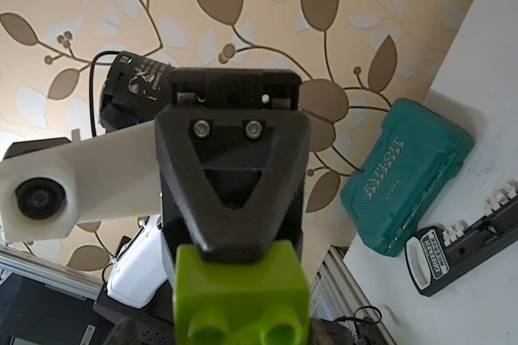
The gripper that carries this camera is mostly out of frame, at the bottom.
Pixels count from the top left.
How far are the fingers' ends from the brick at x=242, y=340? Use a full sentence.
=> The brick at x=242, y=340 is located 1.4 cm from the end effector's fingertips.
